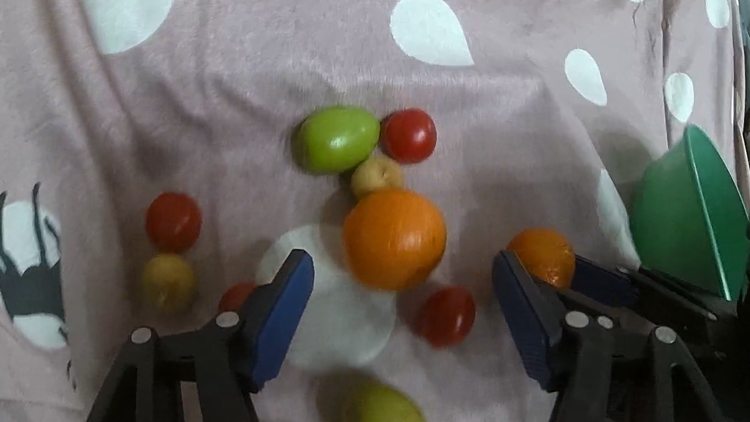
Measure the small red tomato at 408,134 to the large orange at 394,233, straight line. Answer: 0.064m.
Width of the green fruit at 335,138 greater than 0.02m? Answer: Yes.
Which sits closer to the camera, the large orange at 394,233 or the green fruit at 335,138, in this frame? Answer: The large orange.
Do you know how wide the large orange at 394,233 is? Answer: 0.042m.
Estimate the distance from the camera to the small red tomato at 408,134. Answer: 0.168m.
